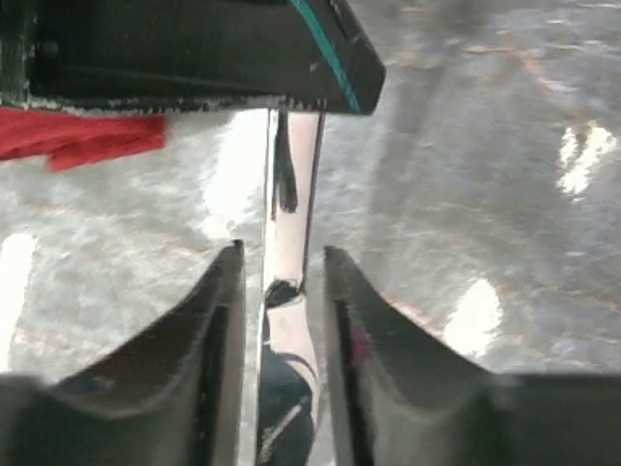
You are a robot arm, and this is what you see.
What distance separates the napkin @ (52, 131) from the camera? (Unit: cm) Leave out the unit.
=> 21
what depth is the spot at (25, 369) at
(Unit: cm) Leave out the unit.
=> 28
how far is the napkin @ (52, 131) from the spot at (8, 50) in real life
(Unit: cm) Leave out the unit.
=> 12
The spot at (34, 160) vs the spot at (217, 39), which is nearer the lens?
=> spot at (217, 39)
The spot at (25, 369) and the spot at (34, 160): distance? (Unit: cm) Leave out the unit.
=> 10
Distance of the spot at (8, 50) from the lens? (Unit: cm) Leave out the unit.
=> 9
